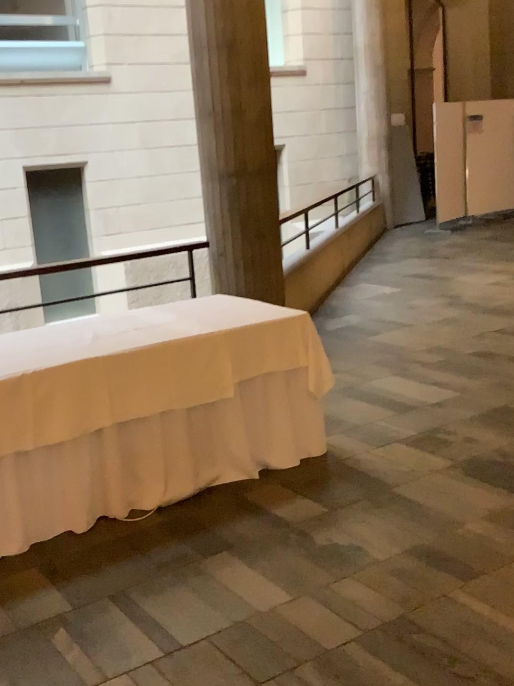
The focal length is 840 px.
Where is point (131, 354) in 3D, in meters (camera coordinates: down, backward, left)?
(0.05, -3.63, 0.54)

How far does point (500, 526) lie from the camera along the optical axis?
133 inches

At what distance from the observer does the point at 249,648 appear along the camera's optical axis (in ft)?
8.87

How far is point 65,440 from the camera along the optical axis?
351 cm

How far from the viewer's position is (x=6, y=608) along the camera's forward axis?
3.02 metres

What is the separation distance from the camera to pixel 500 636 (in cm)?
268

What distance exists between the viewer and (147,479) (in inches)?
148

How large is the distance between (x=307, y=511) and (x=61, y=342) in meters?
1.32

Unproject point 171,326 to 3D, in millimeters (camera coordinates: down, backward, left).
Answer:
(-76, -3999, 412)

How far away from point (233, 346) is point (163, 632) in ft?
4.82

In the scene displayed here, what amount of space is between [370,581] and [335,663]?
49 cm

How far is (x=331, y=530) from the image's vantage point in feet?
11.3

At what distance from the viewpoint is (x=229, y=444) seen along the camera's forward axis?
398 centimetres

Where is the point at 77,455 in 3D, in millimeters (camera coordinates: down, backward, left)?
(480, -3556, 764)

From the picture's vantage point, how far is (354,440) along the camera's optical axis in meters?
4.37
